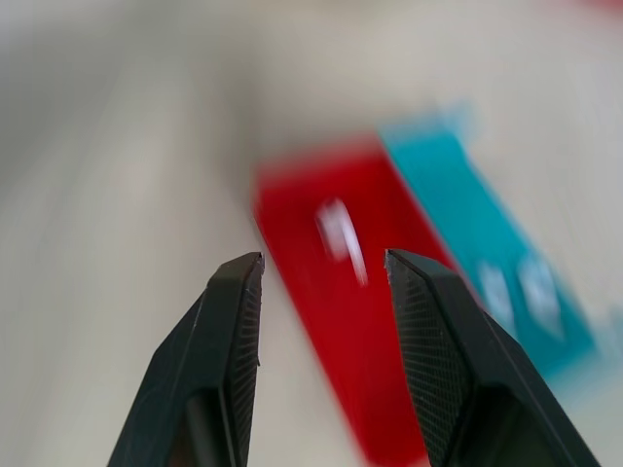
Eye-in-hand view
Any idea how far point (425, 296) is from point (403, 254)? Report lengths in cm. 2 cm
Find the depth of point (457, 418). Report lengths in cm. 6 cm
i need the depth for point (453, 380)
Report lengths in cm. 6 cm
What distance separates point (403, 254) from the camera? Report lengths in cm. 9 cm
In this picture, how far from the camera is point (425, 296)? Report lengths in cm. 7 cm
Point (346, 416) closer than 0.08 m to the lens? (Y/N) N
